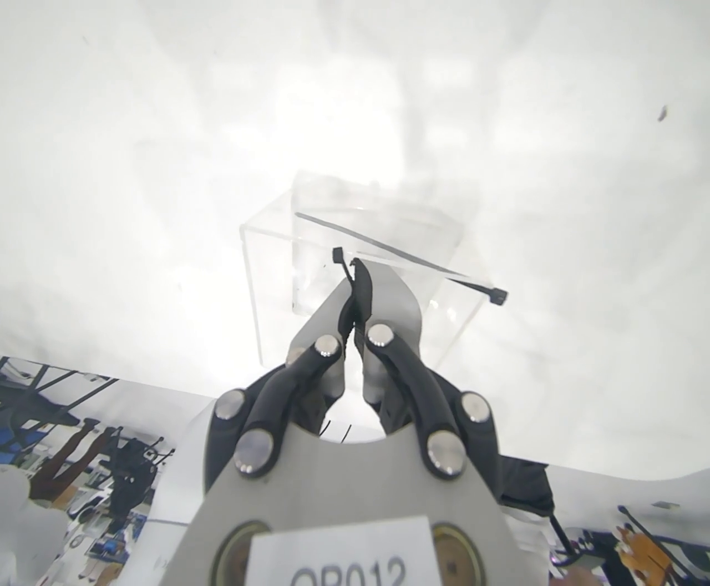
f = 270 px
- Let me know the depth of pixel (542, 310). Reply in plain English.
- The range from the camera to pixel (542, 310) is 13.3 cm.
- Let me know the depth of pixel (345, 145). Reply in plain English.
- The range from the camera to pixel (345, 145) is 10.2 cm.
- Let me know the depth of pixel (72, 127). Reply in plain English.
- The range from the camera to pixel (72, 127) is 11.7 cm.
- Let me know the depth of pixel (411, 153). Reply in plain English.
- The range from the camera to pixel (411, 153) is 9.9 cm.
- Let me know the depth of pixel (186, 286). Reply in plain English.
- The range from the camera to pixel (186, 286) is 17.7 cm.
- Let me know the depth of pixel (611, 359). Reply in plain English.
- The range from the camera to pixel (611, 359) is 14.4 cm.
